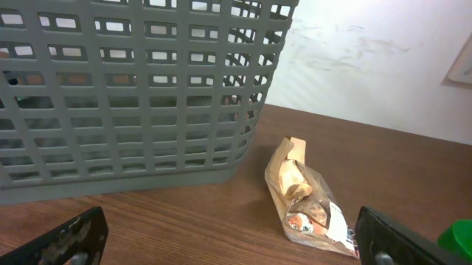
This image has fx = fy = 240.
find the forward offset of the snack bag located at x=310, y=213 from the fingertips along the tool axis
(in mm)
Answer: 130
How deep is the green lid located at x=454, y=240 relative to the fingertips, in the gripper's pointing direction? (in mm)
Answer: 86
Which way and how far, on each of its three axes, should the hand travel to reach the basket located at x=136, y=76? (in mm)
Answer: left 88, up 27, forward 141
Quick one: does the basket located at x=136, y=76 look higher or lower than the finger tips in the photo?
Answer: higher
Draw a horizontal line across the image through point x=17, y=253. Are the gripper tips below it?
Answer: no
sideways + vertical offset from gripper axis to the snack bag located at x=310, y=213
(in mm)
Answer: right 84, down 120
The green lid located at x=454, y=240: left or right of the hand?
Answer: right
